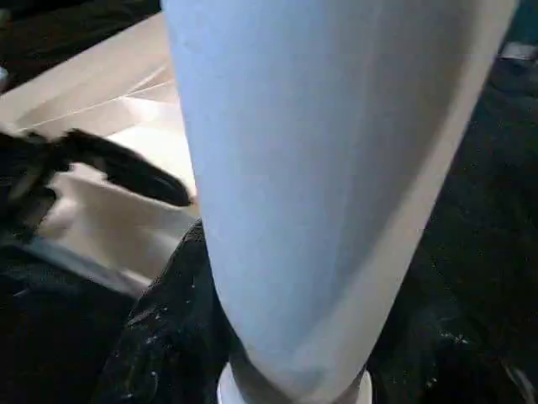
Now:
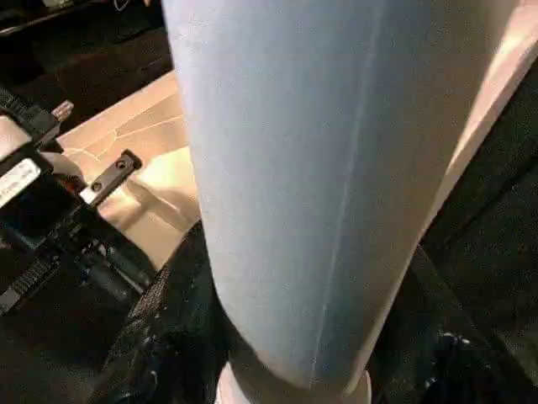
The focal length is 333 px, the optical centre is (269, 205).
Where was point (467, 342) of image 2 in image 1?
on the gripper
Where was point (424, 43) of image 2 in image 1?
on the gripper
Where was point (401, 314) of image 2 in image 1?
on the gripper
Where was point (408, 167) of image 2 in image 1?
on the gripper
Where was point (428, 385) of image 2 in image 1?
on the gripper
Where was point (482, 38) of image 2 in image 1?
on the gripper
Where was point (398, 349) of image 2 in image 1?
on the gripper
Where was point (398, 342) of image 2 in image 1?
on the gripper
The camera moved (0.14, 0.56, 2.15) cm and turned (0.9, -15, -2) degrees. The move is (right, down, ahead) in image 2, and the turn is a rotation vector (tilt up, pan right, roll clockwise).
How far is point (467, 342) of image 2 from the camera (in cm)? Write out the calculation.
In image 1: it moves with the camera, so can't triangulate
Estimated depth ≈ 5.9 cm
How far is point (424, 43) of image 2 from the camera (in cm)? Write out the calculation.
In image 1: it moves with the camera, so can't triangulate
Estimated depth ≈ 3.5 cm
